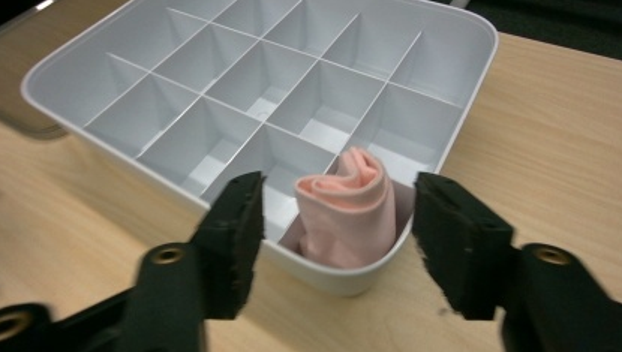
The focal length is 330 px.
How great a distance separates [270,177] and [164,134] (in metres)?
0.089

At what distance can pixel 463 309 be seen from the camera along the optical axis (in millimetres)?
74

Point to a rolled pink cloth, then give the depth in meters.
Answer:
(352, 211), 0.156 meters

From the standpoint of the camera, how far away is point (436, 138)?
0.269 metres

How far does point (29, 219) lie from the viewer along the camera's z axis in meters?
0.273

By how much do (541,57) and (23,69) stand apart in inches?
23.20

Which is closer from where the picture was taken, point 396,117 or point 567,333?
point 567,333

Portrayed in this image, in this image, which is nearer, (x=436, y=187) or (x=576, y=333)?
(x=576, y=333)

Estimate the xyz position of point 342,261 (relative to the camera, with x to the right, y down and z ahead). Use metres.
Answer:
(0.017, 0.047, 0.177)

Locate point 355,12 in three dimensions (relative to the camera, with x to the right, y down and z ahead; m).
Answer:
(0.042, -0.154, 0.306)

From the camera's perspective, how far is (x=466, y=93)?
272 millimetres

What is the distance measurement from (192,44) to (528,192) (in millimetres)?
320

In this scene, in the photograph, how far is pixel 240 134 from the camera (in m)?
0.274

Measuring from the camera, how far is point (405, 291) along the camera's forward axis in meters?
0.222

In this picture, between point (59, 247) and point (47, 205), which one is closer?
point (59, 247)

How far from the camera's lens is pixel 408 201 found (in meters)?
0.207

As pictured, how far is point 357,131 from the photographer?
0.245m

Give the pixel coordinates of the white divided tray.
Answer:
[480,65]

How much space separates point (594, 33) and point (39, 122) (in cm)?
194.2
